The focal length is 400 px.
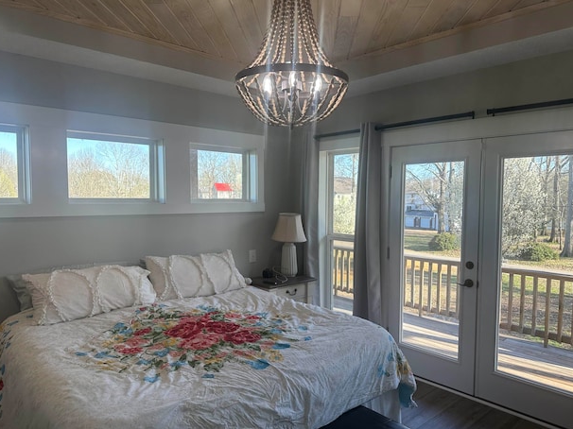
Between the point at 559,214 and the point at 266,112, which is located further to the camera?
the point at 559,214

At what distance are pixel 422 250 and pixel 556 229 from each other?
96 centimetres

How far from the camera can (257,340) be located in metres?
2.08

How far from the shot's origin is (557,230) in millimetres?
2611

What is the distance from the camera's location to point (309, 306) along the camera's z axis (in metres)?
2.66

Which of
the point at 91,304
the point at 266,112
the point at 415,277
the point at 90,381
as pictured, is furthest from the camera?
the point at 415,277

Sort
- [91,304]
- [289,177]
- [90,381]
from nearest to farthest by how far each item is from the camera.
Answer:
[90,381] → [91,304] → [289,177]

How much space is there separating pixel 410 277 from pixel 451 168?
37.6 inches

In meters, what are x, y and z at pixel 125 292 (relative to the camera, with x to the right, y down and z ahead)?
(-1.07, 0.52, 2.67)

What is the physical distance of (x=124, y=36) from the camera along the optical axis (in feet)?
8.96

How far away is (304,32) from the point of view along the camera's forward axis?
6.33 feet

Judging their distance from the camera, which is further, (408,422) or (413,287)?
(413,287)

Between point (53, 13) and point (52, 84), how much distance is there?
524 millimetres

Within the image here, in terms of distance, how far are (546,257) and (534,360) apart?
72 centimetres

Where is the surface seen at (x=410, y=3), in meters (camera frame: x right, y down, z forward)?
(0.72, -1.23, 2.34)

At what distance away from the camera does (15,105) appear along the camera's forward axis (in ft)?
8.67

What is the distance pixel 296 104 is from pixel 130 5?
4.14 feet

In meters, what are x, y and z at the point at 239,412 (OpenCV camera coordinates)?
(-0.18, 0.76, 1.54)

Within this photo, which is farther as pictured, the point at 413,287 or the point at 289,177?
the point at 289,177

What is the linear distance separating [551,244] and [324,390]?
1.88 m

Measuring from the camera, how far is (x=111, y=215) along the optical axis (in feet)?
10.0

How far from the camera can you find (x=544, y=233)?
2666 mm

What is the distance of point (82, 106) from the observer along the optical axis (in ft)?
9.59
